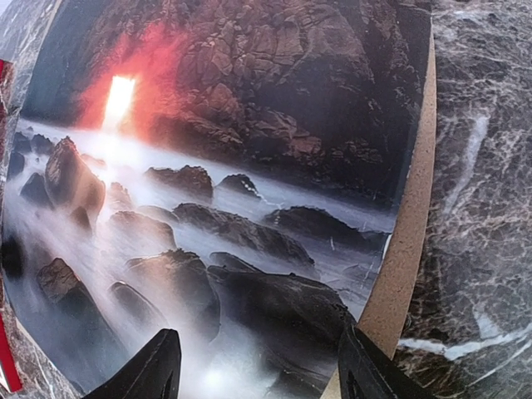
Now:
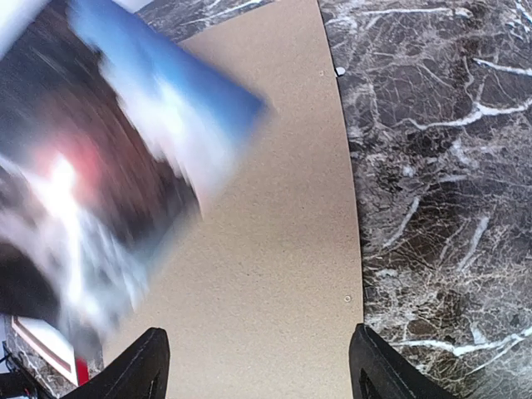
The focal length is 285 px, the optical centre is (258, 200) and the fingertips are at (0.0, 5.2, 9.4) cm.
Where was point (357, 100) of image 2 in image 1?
out of view
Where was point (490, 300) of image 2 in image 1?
[506, 262]
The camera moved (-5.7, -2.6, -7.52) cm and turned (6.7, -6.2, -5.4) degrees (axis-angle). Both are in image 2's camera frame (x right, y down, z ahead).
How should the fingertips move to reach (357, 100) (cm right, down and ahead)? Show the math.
Match in image 1: out of view, so can't triangulate
Estimated depth ≈ 20.4 cm
Right of the camera ≈ 7.7 cm
Down from the camera ≈ -7.8 cm
Offset = (right, down, depth) − fingertips = (7.7, -7.8, 20.4) − (0.0, 5.2, 9.4) = (7.7, -13.0, 11.0) cm
Between the fingers? no
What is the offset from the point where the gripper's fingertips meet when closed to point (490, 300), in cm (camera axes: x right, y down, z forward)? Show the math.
Match in image 1: (506, 262)
Lens distortion: too large to triangulate
Estimated depth ≈ 13.9 cm
Right of the camera ≈ 15.5 cm
Down from the camera ≈ 6.7 cm
Offset = (right, down, depth) − fingertips = (15.5, 6.7, 13.9) − (0.0, 5.2, 9.4) = (15.5, 1.5, 4.5) cm
Between the fingers? no
